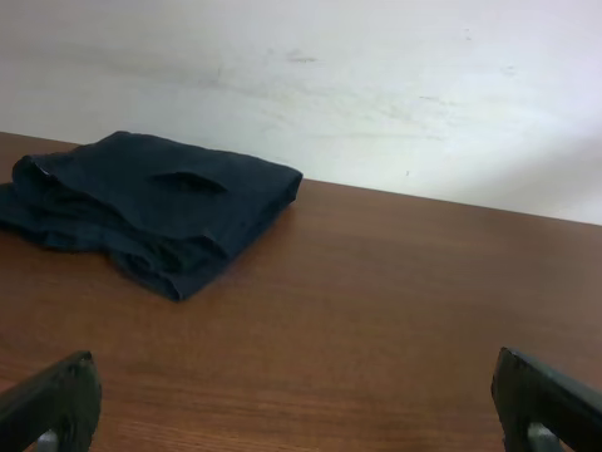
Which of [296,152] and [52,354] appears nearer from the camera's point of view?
[52,354]

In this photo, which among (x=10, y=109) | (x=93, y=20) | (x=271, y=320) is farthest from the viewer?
(x=10, y=109)

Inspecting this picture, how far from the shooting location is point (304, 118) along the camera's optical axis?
58.4 centimetres

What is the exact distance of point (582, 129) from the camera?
563mm

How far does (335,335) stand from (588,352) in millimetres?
237

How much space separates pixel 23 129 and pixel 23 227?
13.19 inches

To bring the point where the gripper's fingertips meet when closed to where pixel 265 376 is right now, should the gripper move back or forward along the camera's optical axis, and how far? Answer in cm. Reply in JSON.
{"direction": "forward", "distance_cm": 20.4}

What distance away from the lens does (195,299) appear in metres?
0.361

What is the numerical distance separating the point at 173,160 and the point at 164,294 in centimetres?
21.3

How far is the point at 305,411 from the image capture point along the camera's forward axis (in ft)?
0.912

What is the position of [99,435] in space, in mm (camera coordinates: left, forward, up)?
(122, 243, -126)

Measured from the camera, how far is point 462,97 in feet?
1.820

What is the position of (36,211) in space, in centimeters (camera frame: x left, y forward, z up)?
(25.2, 38.5, 1.4)

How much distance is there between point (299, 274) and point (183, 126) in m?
0.322

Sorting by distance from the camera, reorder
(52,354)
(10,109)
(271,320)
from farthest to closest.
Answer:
(10,109), (271,320), (52,354)

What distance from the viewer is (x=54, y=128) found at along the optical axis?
620 millimetres

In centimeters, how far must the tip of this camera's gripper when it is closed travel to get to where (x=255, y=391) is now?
21.0

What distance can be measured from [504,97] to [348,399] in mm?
465

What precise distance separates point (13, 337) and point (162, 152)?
29.8cm

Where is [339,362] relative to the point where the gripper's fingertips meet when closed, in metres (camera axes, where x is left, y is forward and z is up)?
(-0.031, 0.225, -0.073)

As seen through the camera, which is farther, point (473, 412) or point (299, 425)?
point (473, 412)

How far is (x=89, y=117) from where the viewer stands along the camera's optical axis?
0.607 meters

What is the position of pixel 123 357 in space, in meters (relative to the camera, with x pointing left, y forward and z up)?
(0.129, 0.295, -0.096)

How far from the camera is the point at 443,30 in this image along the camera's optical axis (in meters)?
0.518

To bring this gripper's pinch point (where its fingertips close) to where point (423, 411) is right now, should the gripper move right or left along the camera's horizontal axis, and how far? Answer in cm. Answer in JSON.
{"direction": "right", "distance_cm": 8.9}

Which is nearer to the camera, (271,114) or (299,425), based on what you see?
(299,425)

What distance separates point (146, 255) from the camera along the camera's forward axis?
0.363m
